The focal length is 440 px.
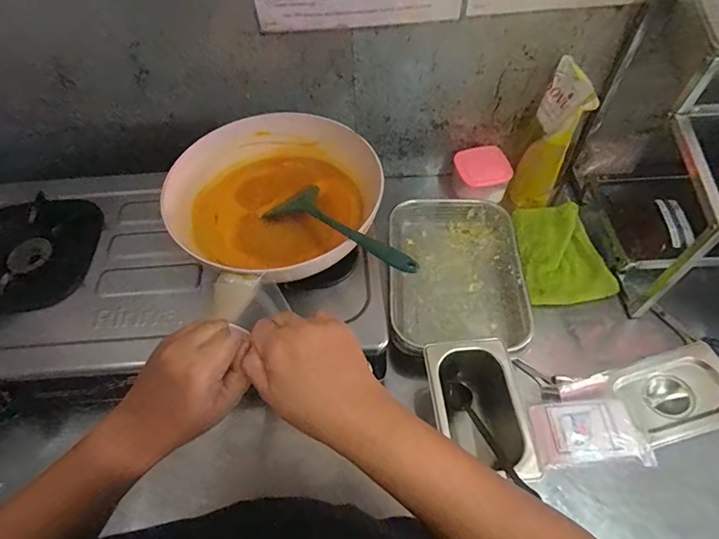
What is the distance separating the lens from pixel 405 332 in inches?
27.73

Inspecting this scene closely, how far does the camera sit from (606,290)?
2.406 feet

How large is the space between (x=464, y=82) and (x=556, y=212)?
280mm

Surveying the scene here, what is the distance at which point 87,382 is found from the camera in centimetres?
61.4

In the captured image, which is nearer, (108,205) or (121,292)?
(121,292)

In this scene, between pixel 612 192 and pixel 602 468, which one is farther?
pixel 612 192

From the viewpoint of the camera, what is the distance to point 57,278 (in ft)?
2.36

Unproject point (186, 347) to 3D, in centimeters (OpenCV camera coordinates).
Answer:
(-13.1, 5.9, 32.8)

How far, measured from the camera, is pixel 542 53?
71.0 cm

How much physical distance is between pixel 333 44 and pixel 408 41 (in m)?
0.12

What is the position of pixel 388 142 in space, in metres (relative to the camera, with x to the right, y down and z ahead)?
(0.055, -0.241, 0.837)

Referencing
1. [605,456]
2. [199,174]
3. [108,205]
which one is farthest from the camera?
[108,205]

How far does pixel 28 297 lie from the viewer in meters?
0.70

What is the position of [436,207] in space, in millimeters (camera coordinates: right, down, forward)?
(135, -109, 777)

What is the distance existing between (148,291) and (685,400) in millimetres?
778

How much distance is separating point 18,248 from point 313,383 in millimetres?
655

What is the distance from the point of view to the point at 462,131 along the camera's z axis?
32.55 inches

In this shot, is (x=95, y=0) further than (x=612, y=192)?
No

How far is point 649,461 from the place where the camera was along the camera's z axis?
1.913 feet

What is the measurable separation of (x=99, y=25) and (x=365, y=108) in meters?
0.43

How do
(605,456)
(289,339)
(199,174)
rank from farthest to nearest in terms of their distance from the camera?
1. (199,174)
2. (605,456)
3. (289,339)

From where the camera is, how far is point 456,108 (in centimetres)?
78.4

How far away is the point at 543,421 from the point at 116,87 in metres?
0.85
